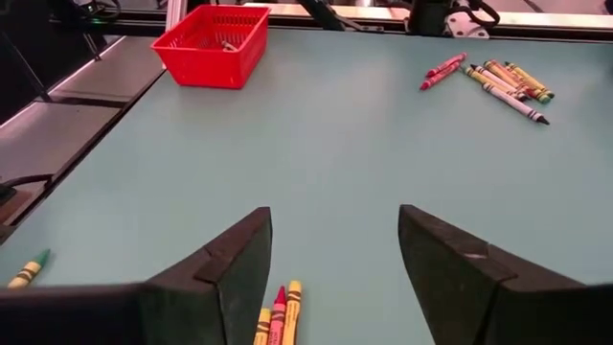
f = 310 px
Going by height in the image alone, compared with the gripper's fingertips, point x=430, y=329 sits lower.
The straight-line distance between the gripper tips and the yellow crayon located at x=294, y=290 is 4.4 inches.
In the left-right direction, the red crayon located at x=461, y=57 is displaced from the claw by 8.2 inches right.
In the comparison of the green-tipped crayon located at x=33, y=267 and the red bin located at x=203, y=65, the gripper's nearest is the green-tipped crayon.
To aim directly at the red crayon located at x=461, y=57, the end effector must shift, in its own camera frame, up.
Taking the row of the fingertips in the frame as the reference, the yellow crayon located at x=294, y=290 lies below it.
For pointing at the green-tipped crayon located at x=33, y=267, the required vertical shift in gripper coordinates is down.
